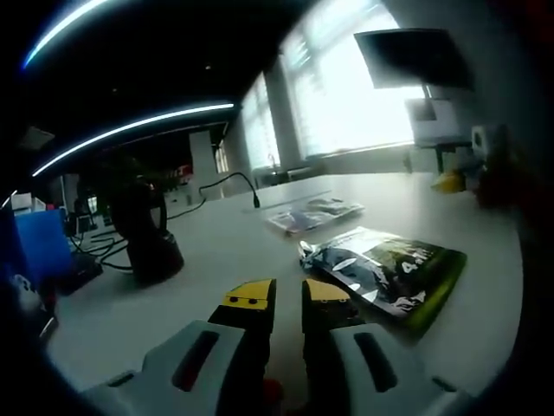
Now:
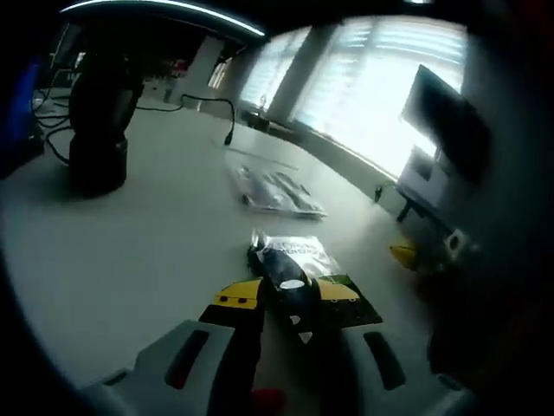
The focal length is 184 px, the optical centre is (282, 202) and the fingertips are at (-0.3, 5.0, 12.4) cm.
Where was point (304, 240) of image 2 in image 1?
[349, 232]
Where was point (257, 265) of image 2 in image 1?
[309, 266]
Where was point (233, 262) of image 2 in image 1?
[290, 274]
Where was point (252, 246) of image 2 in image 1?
[302, 257]
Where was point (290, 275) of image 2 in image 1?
[340, 259]
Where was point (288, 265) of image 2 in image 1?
[337, 254]
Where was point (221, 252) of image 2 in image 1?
[278, 272]
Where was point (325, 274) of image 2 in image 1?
[376, 244]
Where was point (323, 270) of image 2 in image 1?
[372, 243]
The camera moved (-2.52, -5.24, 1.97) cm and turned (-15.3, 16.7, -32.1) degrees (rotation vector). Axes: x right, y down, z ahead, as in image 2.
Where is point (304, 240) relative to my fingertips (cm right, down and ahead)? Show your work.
Match in image 1: (349, 232)
Lens distortion: small
With the camera's turn undone = (349, 232) rotated by (15.3, -16.7, 32.1) degrees = (283, 199)
Parallax in y = 199 - 240 = -41 px
Pixels from centre = 199 - 202 = -3 px
Depth = (focal length × move down - pixels from centre × move ahead) / parallax = (184 × (-5.24) - (-3) × 1.97) / (-41) = (-964.16 - (-5.91)) / (-41) = -958.25 / (-41) = 23.4 cm
Right of the camera = (x - centre x) × depth / focal length = (304 - 282) × 23.4 / 184 = 2.8 cm
Down from the camera = (y - centre y) × depth / focal length = (240 - 202) × 23.4 / 184 = 4.8 cm
From the fingertips = (right, down, depth) - fingertips = (2.8, 4.8, 23.4) - (-0.3, 5.0, 12.4) = (3.1, -0.2, 11.0) cm
Would closing now pinch that exact spot? no
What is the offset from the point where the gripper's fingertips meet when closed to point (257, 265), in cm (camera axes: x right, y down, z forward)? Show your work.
Match in image 1: (309, 266)
Lens distortion: small
With the camera's turn undone = (309, 266) rotated by (15.3, -16.7, 32.1) degrees = (234, 207)
Parallax in y = 207 - 265 = -58 px
Pixels from centre = 207 - 202 = 5 px
Depth = (focal length × move down - pixels from centre × move ahead) / parallax = (184 × (-5.24) - 5 × 1.97) / (-58) = (-964.16 - 9.85) / (-58) = -974.01 / (-58) = 16.8 cm
Right of the camera ≈ -2.4 cm
Down from the camera ≈ 6.0 cm
From the fingertips = (right, down, depth) - fingertips = (-2.4, 6.0, 16.8) - (-0.3, 5.0, 12.4) = (-2.1, 1.0, 4.4) cm
Would closing now pinch that exact spot? no
